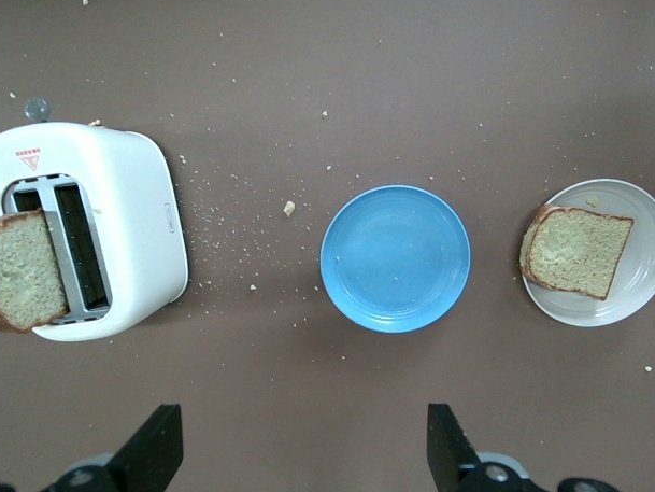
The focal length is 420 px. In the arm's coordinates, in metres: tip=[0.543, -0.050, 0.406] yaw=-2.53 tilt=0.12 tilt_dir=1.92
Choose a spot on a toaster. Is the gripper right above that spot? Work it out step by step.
Toaster: at (100, 185)
Spot straight below the gripper: (334, 241)
Offset right in the picture ≈ -0.223 m
Offset up in the picture ≈ 0.083 m
Picture right, in the arm's axes = (cos(yaw), sin(yaw)) = (cos(-2.53), sin(-2.53)) = (-0.819, -0.574)
Picture up, in the arm's axes = (-sin(yaw), cos(yaw)) = (0.574, -0.819)
Move = offset right · picture right + offset up · picture up = -0.223 · (-0.819, -0.574) + 0.083 · (0.574, -0.819) = (0.230, 0.060) m
New position = tip + move = (0.543, -0.050) + (0.230, 0.060) = (0.773, 0.010) m
Distance to move = √(0.230² + 0.060²) = 0.238 m
Lined up (within 0.02 m)? 0.238 ≥ 0.02, so no
